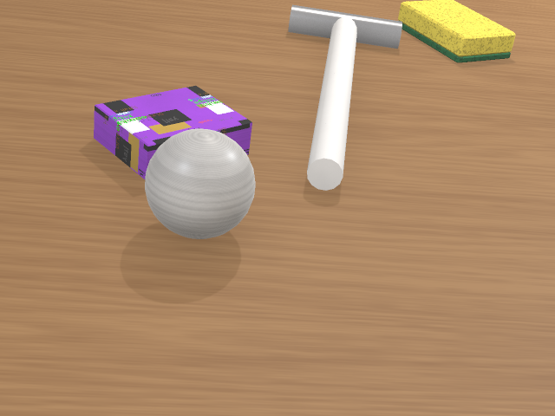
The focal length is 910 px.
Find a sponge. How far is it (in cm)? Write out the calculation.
Position in the image: (456, 30)
Edges: (401, 2), (506, 58)
Apparent size = √((506 − 401)² + (58 − 2)²) = 119 px
Actual size ≈ 12.4 cm
Distance from the camera = focal length × actual size ÷ apparent size = 910 × 12.4 ÷ 119 = 94.8 cm
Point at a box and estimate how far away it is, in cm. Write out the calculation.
Position in the image: (162, 120)
Edges: (102, 145), (244, 117)
Apparent size = √((244 − 102)² + (145 − 117)²) = 145 px
Actual size ≈ 10.3 cm
Distance from the camera = focal length × actual size ÷ apparent size = 910 × 10.3 ÷ 145 = 64.6 cm
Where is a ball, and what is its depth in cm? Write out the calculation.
Position in the image: (199, 184)
Edges: (145, 184), (254, 184)
Apparent size = 254 − 145 = 109 px
Actual size ≈ 6.4 cm
Distance from the camera = focal length × actual size ÷ apparent size = 910 × 6.4 ÷ 109 = 53.4 cm
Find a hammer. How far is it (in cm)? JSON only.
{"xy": [337, 81], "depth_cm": 74.4}
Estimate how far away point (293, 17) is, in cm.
89.3
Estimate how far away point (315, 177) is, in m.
0.629
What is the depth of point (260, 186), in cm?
62.8
